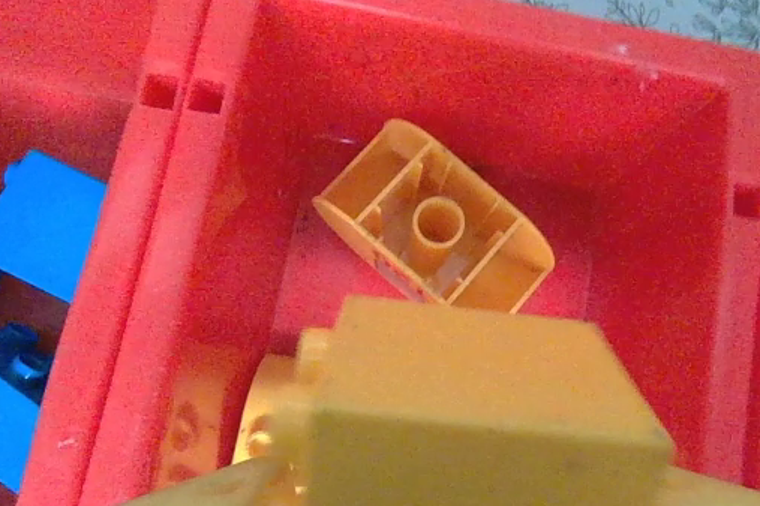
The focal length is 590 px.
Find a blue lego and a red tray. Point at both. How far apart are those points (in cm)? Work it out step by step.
Blue lego: pixel (35, 234), depth ≈ 15.1 cm
Red tray: pixel (622, 133), depth ≈ 15.2 cm
Offset in the image plane ≈ 15.6 cm
Depth offset = 15.2 − 15.1 = 0.1 cm
Straight-line distance = √(offset in the image plane² + depth offset²) = √(15.6² + 0.1²) = 15.6 cm
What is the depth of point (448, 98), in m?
0.150
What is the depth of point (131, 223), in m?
0.110
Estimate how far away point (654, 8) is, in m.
0.214
